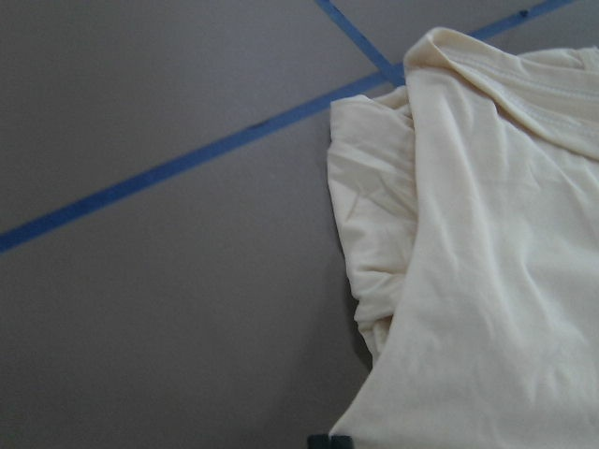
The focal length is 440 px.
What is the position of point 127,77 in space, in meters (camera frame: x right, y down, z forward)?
(-0.118, -0.103, 0.299)

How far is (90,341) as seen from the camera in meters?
0.210

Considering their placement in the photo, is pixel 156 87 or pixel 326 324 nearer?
pixel 326 324

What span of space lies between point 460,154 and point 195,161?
0.159 m

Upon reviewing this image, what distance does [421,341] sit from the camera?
0.199m

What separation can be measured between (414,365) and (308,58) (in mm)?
221

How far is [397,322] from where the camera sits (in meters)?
0.203

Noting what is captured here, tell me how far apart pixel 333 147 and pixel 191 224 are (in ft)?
0.316

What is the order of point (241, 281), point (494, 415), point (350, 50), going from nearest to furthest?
point (494, 415)
point (241, 281)
point (350, 50)

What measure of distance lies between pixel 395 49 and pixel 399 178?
12.2 cm

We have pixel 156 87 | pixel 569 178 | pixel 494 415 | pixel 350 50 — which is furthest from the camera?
pixel 350 50

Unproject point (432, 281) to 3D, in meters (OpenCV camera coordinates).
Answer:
(0.065, 0.026, 0.213)

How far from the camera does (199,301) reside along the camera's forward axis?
0.724 feet

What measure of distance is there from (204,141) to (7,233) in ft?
0.395

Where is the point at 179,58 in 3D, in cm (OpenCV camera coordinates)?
(-8.6, -12.0, 31.0)

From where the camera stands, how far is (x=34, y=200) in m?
0.249

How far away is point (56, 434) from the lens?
0.190 m

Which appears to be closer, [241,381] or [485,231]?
[241,381]

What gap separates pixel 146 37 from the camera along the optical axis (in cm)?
32.0

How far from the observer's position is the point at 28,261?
23.0cm

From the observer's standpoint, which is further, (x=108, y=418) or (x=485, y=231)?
(x=485, y=231)

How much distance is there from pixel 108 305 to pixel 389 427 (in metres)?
0.146

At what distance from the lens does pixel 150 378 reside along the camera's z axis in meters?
0.203
